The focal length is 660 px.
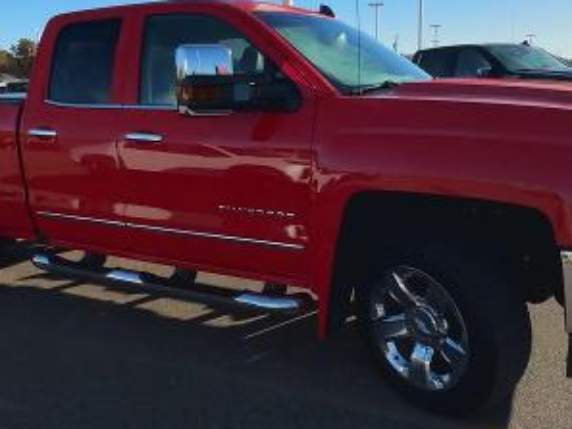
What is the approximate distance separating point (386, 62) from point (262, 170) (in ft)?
4.11

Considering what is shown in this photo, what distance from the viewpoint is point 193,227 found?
3.78 metres

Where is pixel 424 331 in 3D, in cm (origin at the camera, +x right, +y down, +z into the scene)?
(68, 57, 319)

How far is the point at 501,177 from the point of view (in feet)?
8.90

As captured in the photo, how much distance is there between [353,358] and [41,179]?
2.38 metres

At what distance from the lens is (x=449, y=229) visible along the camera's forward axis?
3.10m

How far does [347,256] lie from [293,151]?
604 mm

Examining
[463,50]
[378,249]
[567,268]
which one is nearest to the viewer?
[567,268]

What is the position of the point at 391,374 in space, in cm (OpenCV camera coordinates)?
(55, 82, 337)

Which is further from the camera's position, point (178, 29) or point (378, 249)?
point (178, 29)

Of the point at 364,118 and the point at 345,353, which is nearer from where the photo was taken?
the point at 364,118

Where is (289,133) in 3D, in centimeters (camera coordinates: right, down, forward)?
(2, -40, 327)

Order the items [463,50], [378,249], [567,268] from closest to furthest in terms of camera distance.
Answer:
[567,268] < [378,249] < [463,50]

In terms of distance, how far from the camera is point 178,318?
4.66 metres

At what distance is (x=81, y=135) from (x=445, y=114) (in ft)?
7.71

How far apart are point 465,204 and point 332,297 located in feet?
2.67

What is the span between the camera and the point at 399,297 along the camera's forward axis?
10.6 ft

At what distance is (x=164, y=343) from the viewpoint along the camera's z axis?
13.9ft

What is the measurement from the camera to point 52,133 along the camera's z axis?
430 cm

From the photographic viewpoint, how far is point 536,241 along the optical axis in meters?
3.09

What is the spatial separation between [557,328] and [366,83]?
2067mm

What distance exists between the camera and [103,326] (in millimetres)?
4576

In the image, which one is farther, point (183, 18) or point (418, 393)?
point (183, 18)
